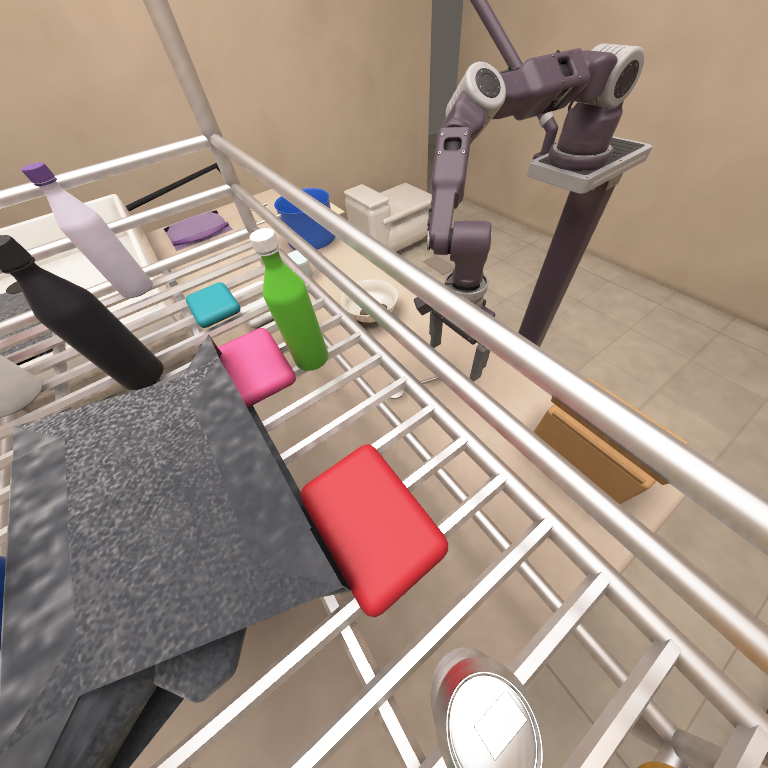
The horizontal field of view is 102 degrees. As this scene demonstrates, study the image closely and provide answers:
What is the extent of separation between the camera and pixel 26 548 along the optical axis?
255 mm

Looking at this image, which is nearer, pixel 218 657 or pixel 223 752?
pixel 218 657

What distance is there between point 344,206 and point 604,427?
8.450ft

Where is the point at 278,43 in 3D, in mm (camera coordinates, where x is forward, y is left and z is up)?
(1572, 537, 1732)

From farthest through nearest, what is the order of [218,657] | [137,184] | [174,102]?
[137,184] → [174,102] → [218,657]

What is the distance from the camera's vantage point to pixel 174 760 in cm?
21.9

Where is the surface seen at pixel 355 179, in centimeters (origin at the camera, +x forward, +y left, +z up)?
(224.1, 20.7, 148.3)

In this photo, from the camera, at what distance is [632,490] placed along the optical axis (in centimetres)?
43.6

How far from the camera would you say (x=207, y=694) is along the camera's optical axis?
0.213m

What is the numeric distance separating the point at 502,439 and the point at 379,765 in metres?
0.477

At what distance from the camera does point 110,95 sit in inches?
53.74

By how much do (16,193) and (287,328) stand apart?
19.97 inches

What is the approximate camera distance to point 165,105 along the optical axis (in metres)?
1.478

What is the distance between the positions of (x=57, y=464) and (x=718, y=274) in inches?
101.40

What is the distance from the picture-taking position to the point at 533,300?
1.110m

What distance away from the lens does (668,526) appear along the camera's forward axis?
1115 mm

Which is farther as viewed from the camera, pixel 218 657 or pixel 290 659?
pixel 290 659

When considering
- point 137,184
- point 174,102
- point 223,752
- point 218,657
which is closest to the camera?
point 218,657

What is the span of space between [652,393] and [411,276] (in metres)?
1.712

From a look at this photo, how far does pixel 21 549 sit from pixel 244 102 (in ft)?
7.144

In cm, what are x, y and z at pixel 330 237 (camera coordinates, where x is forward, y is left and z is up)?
(106.8, 18.5, 50.6)

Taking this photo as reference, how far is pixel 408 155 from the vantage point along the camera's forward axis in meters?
2.365

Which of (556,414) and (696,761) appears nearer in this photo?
(696,761)
